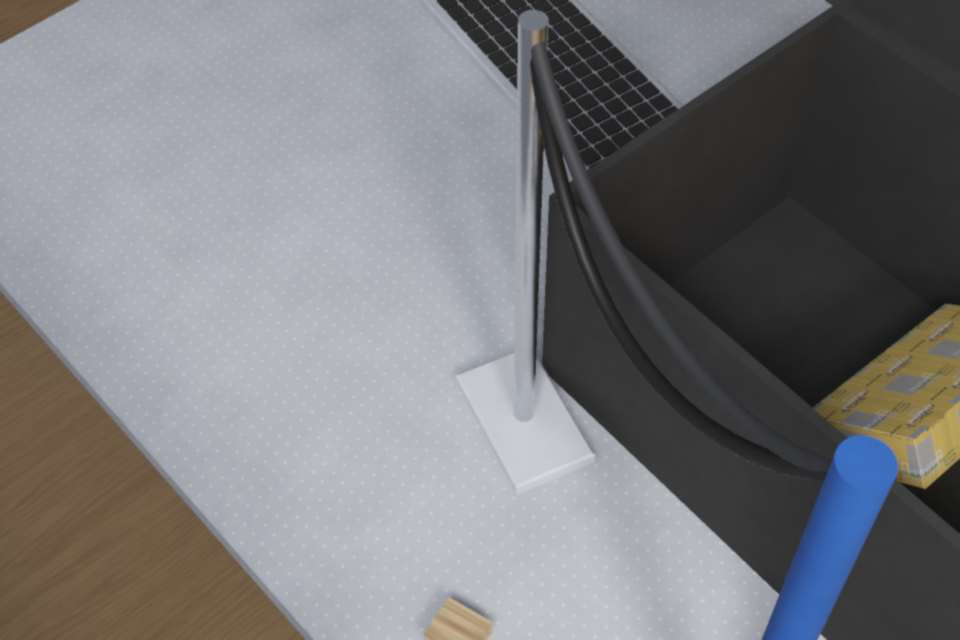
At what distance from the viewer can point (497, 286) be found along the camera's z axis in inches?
46.71

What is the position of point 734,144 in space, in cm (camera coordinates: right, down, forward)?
(20.2, -13.9, 108.8)

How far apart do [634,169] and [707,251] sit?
0.706 feet

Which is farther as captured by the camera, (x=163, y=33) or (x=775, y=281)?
(x=163, y=33)

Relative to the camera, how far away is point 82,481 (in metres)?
1.832

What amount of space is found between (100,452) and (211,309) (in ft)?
2.497

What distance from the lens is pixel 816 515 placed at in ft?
2.006

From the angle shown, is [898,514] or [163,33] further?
[163,33]

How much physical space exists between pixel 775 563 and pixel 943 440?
0.503 ft

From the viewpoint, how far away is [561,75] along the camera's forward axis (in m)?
1.310

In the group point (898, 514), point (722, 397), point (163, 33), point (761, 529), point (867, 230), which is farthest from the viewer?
point (163, 33)

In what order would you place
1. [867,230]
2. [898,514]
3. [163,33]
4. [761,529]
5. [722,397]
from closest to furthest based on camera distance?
[722,397] → [898,514] → [761,529] → [867,230] → [163,33]

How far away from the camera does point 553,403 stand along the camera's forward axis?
1099 mm

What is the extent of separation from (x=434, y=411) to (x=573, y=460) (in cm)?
12.4

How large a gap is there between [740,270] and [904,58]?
0.240m

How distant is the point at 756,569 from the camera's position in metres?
1.024

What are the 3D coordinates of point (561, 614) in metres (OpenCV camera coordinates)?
(0.060, 0.217, 1.011)

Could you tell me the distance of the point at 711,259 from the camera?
3.926 ft

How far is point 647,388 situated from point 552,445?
0.364 ft

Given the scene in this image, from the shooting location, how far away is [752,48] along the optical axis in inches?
53.23

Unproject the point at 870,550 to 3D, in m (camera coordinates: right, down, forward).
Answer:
(0.250, 0.147, 0.877)

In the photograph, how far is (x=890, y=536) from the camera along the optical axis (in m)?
0.849

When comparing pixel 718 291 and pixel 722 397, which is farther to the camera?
pixel 718 291
